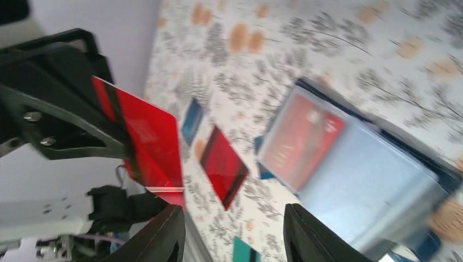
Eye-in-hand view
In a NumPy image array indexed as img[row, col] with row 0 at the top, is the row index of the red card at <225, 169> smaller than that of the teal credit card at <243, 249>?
Yes

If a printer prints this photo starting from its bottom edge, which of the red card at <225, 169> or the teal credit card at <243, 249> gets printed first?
The teal credit card

